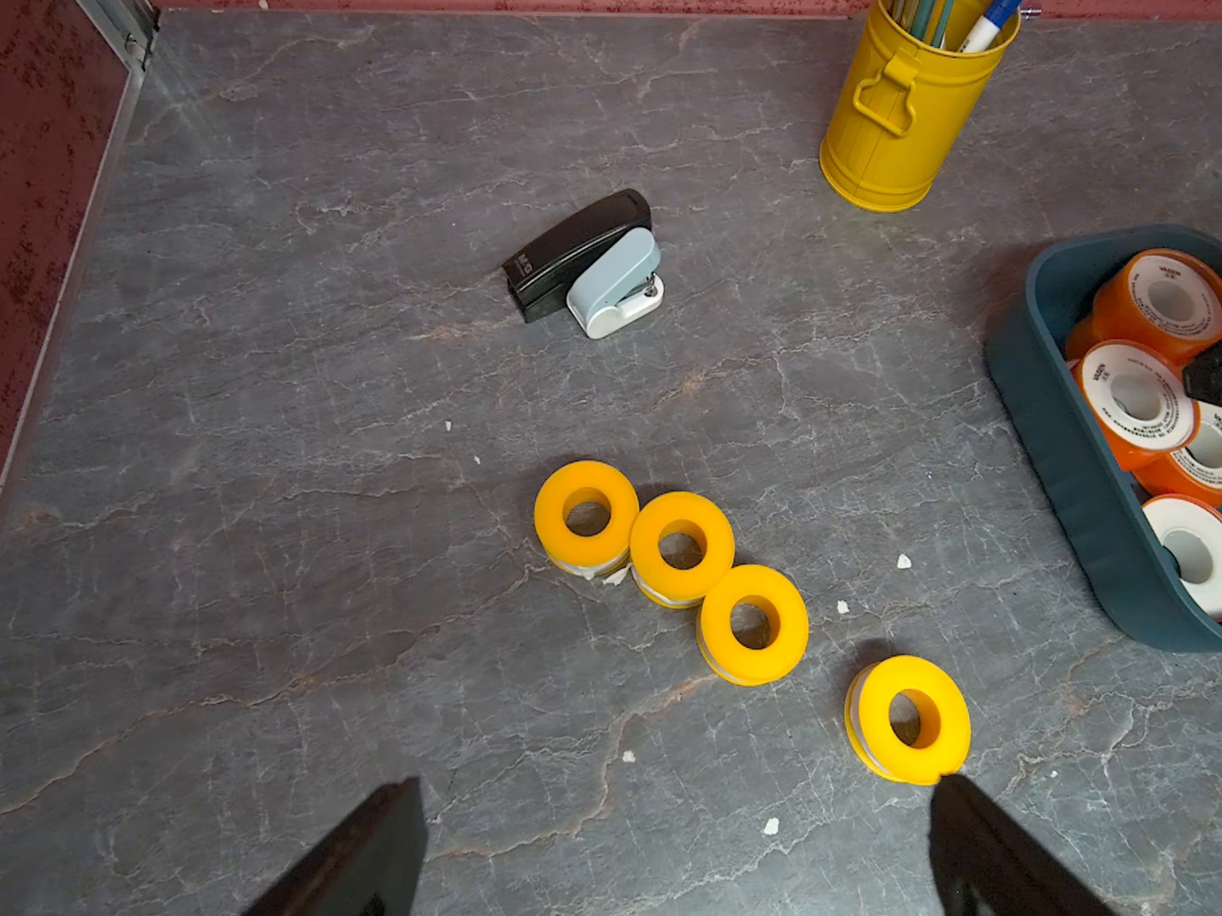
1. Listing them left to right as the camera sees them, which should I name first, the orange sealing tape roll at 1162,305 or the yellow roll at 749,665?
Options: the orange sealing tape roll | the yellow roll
the yellow roll
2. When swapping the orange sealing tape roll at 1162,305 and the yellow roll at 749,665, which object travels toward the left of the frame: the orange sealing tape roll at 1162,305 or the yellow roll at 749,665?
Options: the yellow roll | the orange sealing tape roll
the orange sealing tape roll
